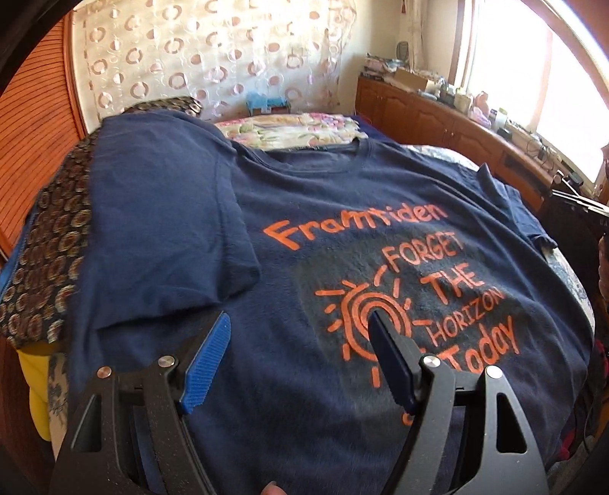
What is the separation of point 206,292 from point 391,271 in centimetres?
13.5

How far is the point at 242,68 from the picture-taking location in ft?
4.434

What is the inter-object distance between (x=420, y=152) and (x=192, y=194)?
1.225 feet

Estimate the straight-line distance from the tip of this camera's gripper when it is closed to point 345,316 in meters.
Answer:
0.035

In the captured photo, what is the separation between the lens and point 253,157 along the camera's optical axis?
261mm

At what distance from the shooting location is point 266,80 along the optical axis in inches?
58.77

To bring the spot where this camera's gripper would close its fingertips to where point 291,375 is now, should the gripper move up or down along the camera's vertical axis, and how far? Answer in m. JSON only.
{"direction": "down", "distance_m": 0.031}

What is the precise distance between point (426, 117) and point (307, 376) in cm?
173.1

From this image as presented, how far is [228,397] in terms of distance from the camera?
10.5 cm

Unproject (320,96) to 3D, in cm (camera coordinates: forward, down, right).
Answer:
(170.7, -139.3, 19.2)

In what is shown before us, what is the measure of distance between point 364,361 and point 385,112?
2.021 m

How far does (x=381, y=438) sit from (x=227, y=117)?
205.6 centimetres

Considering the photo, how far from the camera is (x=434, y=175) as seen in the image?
0.888 ft

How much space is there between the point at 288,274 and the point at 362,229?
8.2 cm

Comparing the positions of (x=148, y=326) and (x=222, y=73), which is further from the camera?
(x=222, y=73)

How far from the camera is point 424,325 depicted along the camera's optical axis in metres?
0.142

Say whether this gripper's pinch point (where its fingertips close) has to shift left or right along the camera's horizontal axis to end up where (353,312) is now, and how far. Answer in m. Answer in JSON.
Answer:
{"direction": "right", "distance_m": 0.037}

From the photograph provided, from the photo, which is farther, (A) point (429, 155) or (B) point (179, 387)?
(A) point (429, 155)

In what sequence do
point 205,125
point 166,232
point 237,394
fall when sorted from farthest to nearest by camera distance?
point 205,125 > point 166,232 > point 237,394

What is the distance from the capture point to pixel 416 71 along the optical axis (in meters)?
1.270

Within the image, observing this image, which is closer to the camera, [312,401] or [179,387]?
[179,387]

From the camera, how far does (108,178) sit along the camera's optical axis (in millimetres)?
119

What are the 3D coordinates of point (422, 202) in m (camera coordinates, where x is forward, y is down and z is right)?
(0.239, -0.061, 0.143)

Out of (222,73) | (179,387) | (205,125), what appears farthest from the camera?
(222,73)

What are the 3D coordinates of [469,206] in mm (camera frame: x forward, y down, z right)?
(223, -59, 205)

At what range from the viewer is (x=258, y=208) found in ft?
0.684

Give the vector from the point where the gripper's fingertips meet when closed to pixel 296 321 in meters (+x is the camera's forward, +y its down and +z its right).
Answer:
(0.012, 0.005, -0.001)
